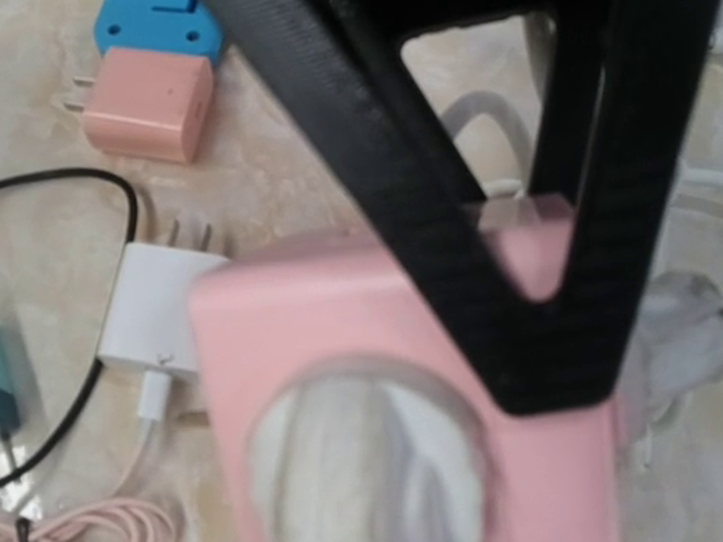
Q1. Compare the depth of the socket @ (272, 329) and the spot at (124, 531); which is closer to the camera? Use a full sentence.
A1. Out of the socket @ (272, 329) and the spot at (124, 531), closest to the camera is the socket @ (272, 329).

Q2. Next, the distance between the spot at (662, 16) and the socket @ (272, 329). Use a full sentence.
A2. distance from the spot at (662, 16) to the socket @ (272, 329) is roughly 0.063 m

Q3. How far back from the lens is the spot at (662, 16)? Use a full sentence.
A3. Relative to the camera, the spot at (662, 16) sits at a depth of 0.065 m.

